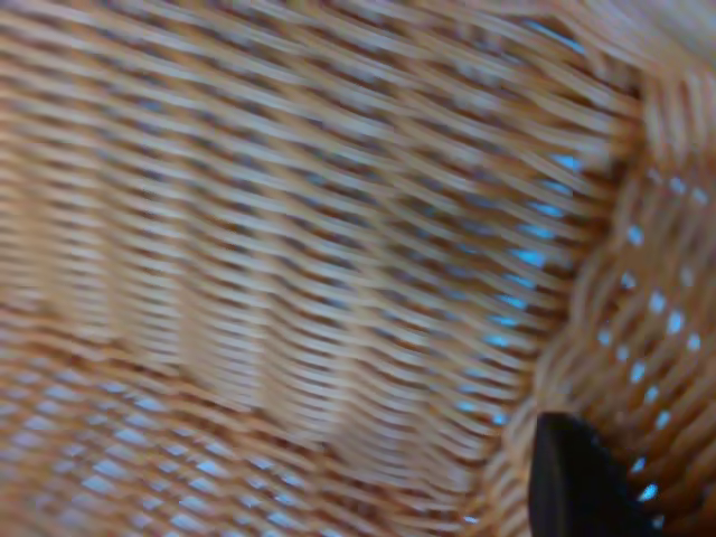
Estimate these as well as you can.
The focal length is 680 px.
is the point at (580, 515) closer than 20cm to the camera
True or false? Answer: True.
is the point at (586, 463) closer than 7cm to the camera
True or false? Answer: False.
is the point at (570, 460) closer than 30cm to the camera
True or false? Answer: True.
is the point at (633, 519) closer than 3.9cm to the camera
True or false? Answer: False.
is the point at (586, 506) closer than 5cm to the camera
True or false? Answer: False.
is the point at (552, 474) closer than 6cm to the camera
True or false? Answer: False.
